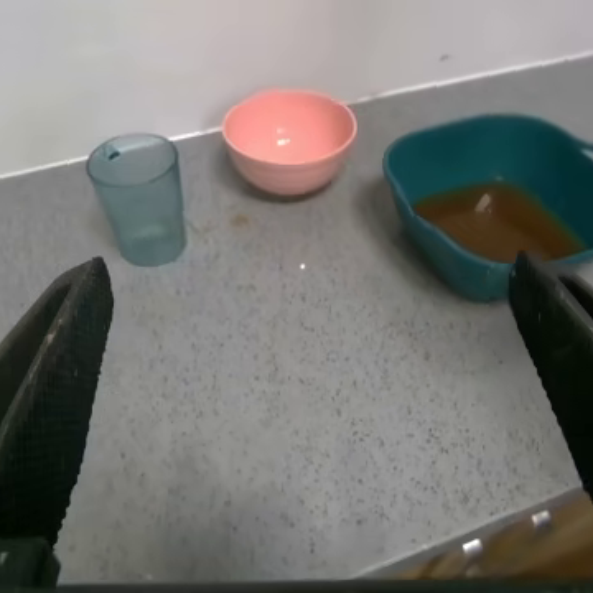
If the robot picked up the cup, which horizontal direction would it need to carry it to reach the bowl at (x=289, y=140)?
right
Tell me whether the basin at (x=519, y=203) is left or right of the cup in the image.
right
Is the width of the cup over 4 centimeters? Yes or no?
yes
